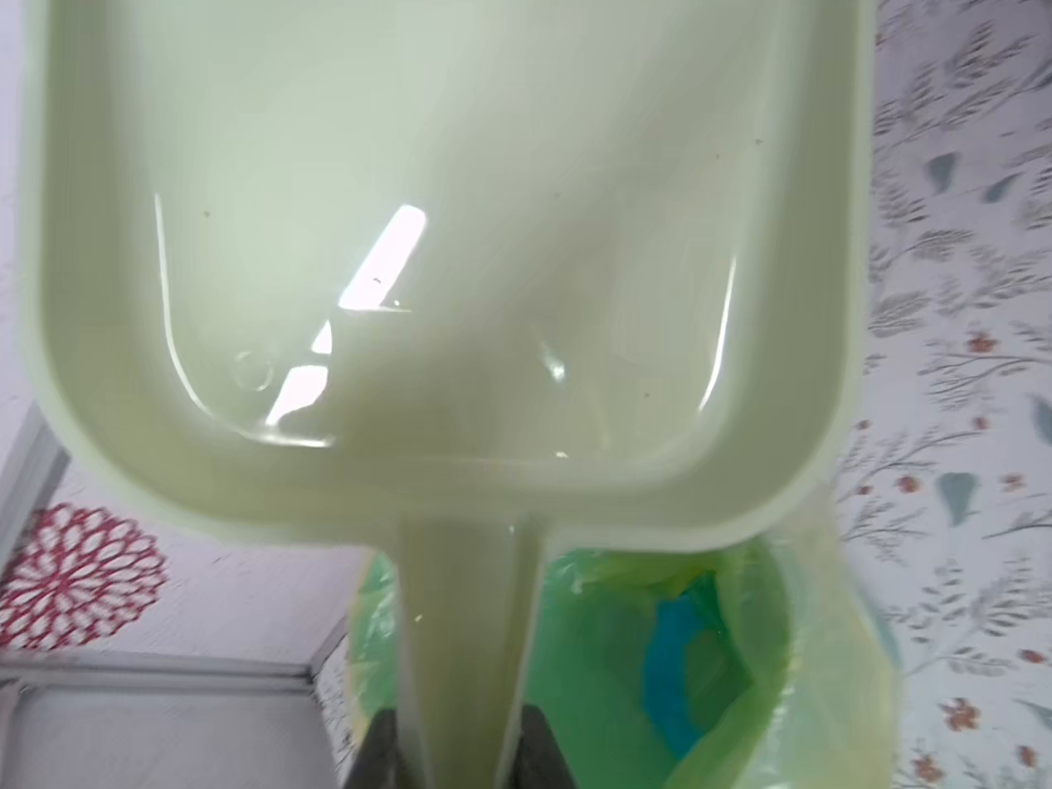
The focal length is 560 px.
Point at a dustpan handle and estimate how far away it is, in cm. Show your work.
Location: (467, 741)
Opposite edges: (397, 721), (518, 721)
Span in pixels = 518 − 397 = 121 px
Real span ≈ 1.7 cm
Depth = focal length × real span ÷ span in pixels = 560 × 1.7 ÷ 121 = 7.9 cm
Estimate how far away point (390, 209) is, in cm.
9.3
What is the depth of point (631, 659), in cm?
41.7
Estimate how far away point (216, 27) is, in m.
0.08
